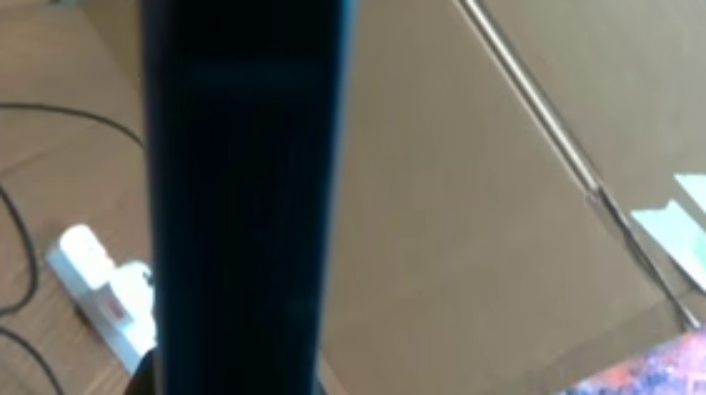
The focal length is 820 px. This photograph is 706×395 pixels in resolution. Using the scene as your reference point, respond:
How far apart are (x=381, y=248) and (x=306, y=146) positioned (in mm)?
1102

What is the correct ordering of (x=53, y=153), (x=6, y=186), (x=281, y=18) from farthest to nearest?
1. (x=53, y=153)
2. (x=6, y=186)
3. (x=281, y=18)

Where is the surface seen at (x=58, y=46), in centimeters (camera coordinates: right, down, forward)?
(-36.7, -18.7, 96.7)

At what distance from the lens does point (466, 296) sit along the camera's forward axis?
1156 mm

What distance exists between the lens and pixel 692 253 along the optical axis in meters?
1.115

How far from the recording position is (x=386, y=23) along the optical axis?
1061 mm

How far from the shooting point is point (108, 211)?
0.885 meters

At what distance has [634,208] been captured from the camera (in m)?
1.104

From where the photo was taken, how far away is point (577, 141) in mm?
1084

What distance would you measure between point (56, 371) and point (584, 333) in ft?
2.395

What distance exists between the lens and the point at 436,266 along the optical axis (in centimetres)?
114.8

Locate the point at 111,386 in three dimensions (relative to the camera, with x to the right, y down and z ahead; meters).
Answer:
(-0.219, 0.170, 0.736)

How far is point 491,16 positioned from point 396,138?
20.1 cm

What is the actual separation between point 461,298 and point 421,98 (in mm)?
281

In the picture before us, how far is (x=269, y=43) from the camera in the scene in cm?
4.5

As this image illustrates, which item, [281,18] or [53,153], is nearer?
[281,18]

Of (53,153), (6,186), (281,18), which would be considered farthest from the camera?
(53,153)

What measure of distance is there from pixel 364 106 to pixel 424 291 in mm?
269

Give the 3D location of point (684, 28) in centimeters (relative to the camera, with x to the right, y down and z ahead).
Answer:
(40.0, -20.9, 103.3)

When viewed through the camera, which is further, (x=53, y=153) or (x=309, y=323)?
(x=53, y=153)

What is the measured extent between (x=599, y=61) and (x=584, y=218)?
20.6 centimetres

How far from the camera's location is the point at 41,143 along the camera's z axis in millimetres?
828
